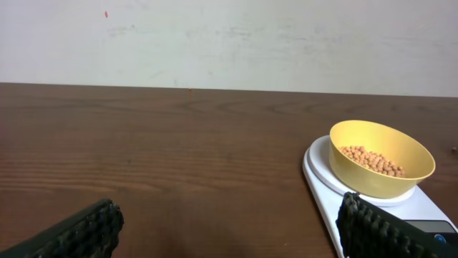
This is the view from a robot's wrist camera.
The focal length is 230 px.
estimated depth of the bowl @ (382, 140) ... 335 mm.
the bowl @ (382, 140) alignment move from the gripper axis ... Right by 220 mm and down by 89 mm.
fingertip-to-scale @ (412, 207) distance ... 305 mm.
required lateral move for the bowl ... Right.
